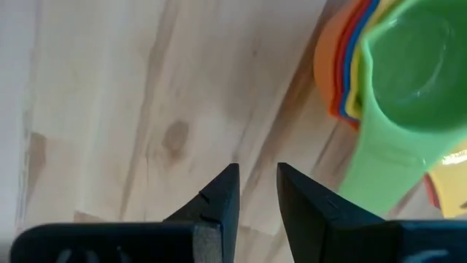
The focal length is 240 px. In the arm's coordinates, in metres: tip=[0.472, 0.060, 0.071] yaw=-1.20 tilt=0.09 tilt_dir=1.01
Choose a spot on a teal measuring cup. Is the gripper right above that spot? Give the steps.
Teal measuring cup: pixel (412, 87)
Where the gripper would land: (258, 129)
Offset right in the image ≈ 0.075 m
Offset up in the image ≈ 0.037 m
Image right, in the arm's axes = (cos(yaw), sin(yaw)) = (cos(-1.20), sin(-1.20)) = (0.362, -0.932)
Image up, in the arm's axes = (-sin(yaw), cos(yaw)) = (0.932, 0.362)
Move = offset right × image right + offset up × image up = 0.075 × (0.362, -0.932) + 0.037 × (0.932, 0.362) = (0.062, -0.057) m
Target = tip + move = (0.472, 0.060) + (0.062, -0.057) = (0.534, 0.003) m
Length of the move = √(0.062² + (-0.057)²) = 0.084 m
Lined up (within 0.02 m)? 0.084 ≥ 0.02, so no
